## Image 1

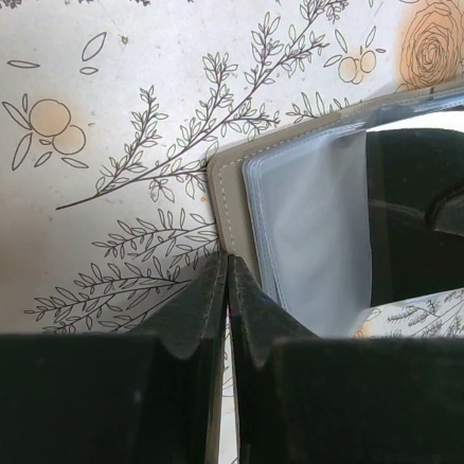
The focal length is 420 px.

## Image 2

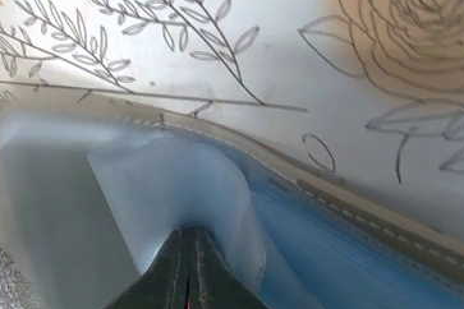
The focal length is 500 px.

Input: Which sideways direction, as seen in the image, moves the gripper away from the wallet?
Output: Right
